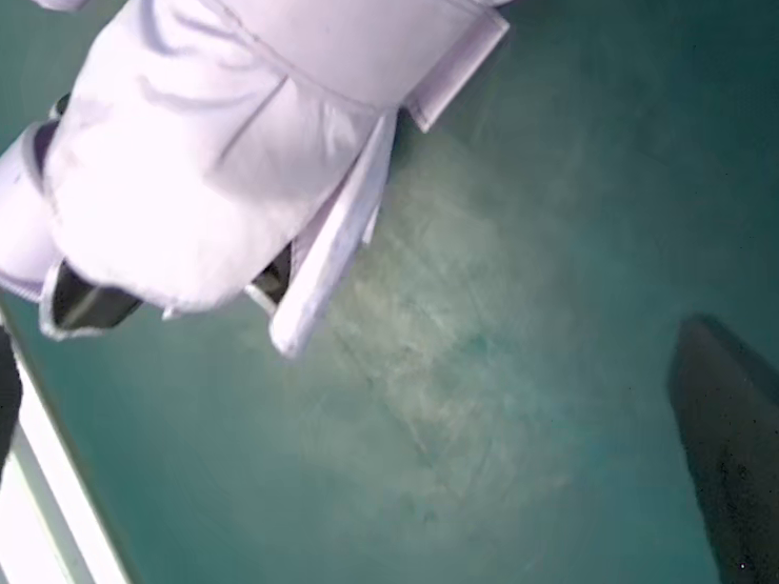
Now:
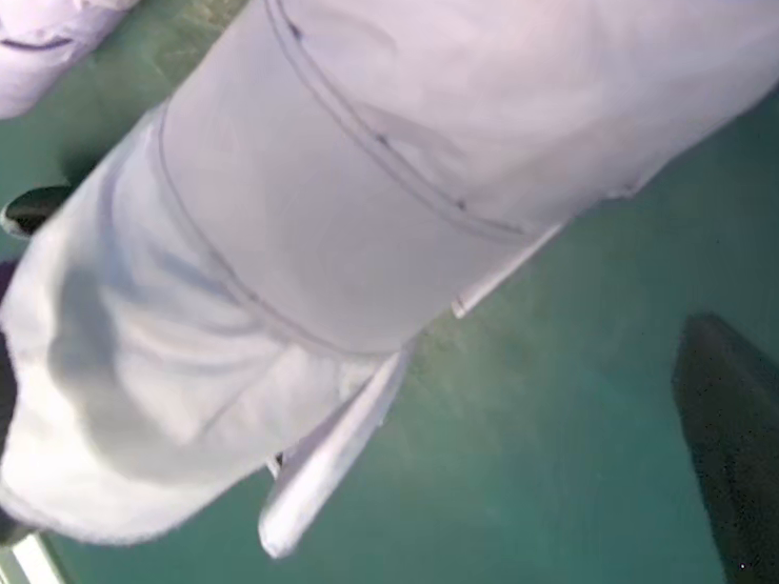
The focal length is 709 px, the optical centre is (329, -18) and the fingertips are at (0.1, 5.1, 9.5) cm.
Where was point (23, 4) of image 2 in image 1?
out of view
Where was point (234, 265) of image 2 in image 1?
[242, 16]
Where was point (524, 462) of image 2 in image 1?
[505, 304]
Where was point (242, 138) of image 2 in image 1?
out of view
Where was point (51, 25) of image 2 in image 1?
out of view
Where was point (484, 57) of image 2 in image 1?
out of view
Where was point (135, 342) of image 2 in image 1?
[166, 96]
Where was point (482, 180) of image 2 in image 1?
out of view
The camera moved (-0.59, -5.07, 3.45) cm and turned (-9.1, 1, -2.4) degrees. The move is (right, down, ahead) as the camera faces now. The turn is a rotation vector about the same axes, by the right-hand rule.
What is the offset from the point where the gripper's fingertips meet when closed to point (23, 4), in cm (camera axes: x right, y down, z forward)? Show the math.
Match in image 1: out of view, so can't triangulate
Depth by eye ≈ 12.5 cm
Right of the camera = (x − centre x) × depth / focal length = (23 − 329) × 12.5 / 709 = -5.4 cm
Down from the camera = (y − centre y) × depth / focal length = (4 − (-18)) × 12.5 / 709 = 0.4 cm
From the fingertips = (right, down, depth) − fingertips = (-5.4, 0.4, 12.5) − (0.1, 5.1, 9.5) = (-5.5, -4.7, 3.0) cm
Between the fingers? no
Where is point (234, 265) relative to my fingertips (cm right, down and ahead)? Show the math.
Match in image 1: (242, 16)
Lens distortion: small
Without the rotation = (242, 16) rotated by (9.1, -1, 2.4) degrees = (230, -101)
Shift in y = -101 − 265 = -366 px
Pixels from centre = -101 − (-18) = -83 px
Depth = (focal length × move down − pixels from centre × move ahead) / shift = (709 × (-5.07) − (-83) × 3.45) / (-366) = (-3594.63 − (-286.35)) / (-366) = -3308.28 / (-366) = 9.0 cm
Right of the camera ≈ -1.2 cm
Down from the camera ≈ 3.4 cm
From the fingertips = (right, down, depth) − fingertips = (-1.2, 3.4, 9.0) − (0.1, 5.1, 9.5) = (-1.3, -1.7, -0.5) cm
Between the fingers? maybe
